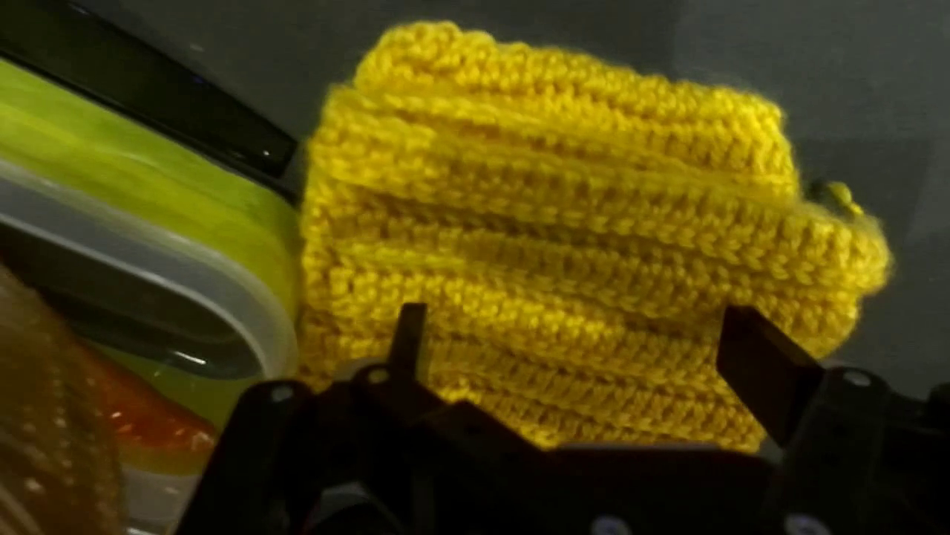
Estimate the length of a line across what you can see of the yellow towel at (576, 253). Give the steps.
Real size: about 16.7 cm
Edge pixels: (304, 189), (858, 320)
Apparent size = sqrt((858 - 304)^2 + (320 - 189)^2) = 569 px
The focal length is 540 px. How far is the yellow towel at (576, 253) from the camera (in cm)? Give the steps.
Distance = focal length * real size / apparent size = 540 * 16.7 / 569 = 15.8 cm
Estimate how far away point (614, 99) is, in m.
0.155
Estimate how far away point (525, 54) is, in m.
0.154
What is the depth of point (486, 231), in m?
0.154
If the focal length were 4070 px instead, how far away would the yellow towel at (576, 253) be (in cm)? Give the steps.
Distance = focal length * real size / apparent size = 4070 * 16.7 / 569 = 119.5 cm
